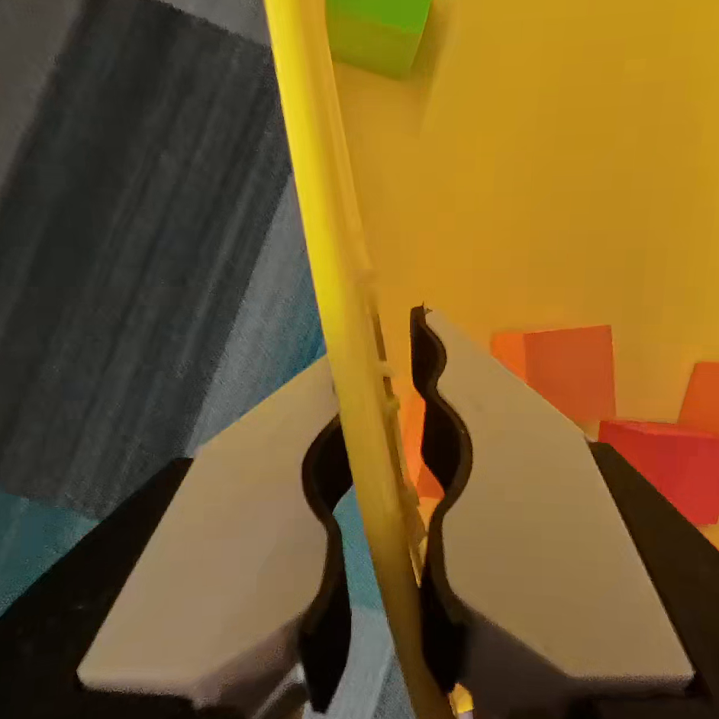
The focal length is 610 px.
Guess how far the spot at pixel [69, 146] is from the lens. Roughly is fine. 45 in
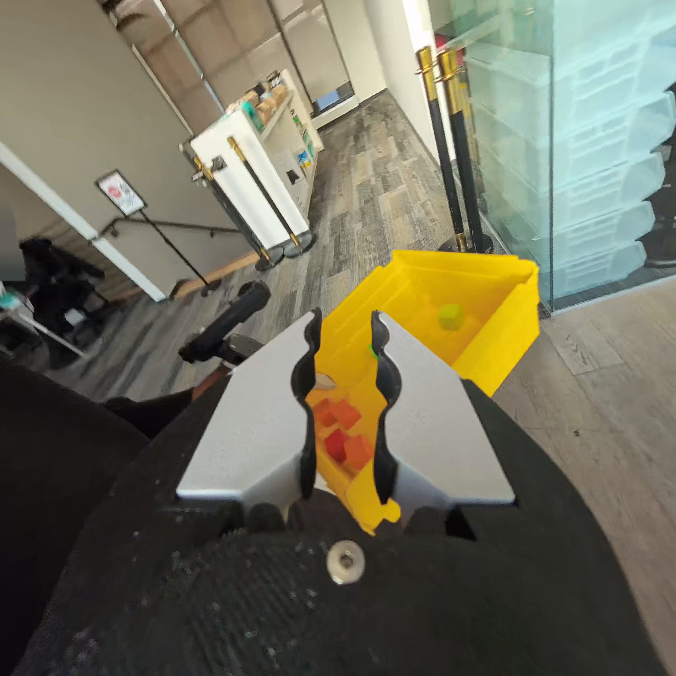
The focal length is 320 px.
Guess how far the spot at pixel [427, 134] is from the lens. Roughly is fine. 122 in
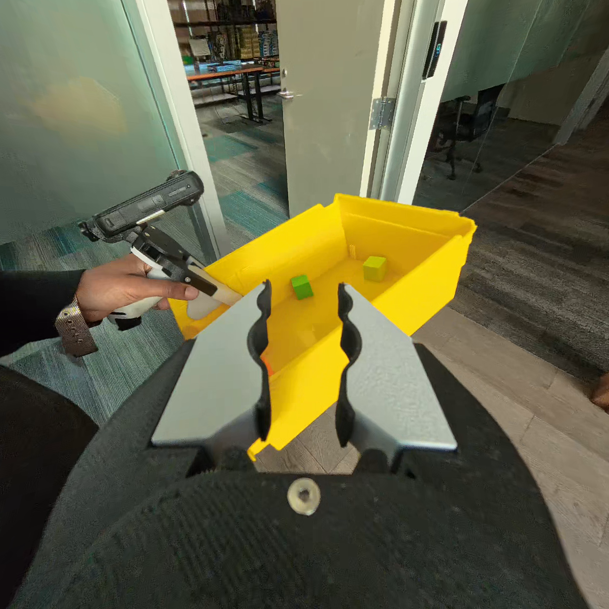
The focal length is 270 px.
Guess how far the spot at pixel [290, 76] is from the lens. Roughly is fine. 65 in
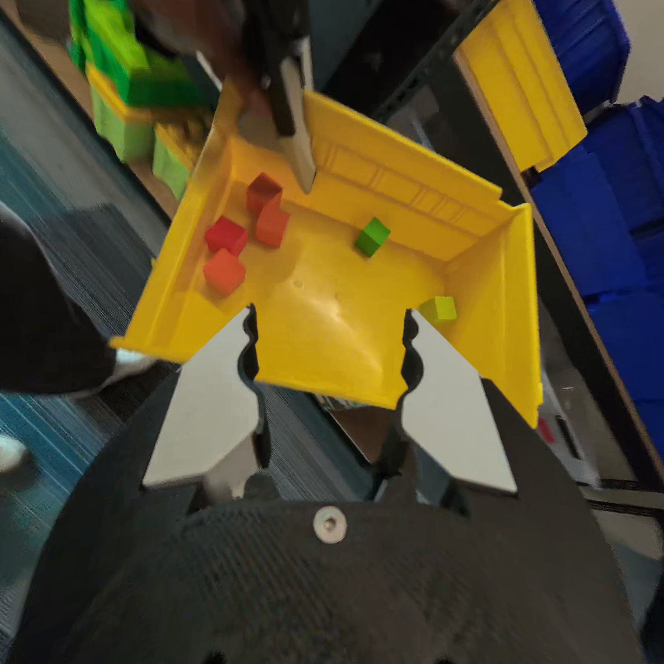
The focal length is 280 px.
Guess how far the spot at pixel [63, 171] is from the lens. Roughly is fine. 41 in
